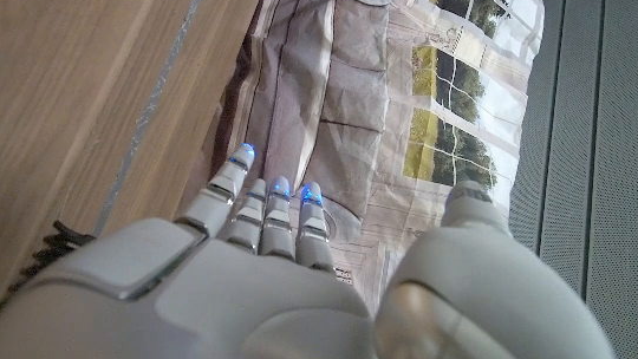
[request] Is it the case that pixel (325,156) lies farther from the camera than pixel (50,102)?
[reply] yes
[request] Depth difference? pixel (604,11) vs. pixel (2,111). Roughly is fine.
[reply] roughly 1.34 m
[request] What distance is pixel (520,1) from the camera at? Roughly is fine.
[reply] roughly 0.86 m
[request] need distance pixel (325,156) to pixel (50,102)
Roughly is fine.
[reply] roughly 0.49 m
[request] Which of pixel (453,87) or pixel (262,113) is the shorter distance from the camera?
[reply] pixel (262,113)
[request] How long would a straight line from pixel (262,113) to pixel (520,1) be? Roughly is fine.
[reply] roughly 0.87 m
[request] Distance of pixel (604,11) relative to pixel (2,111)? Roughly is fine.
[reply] roughly 2.27 m
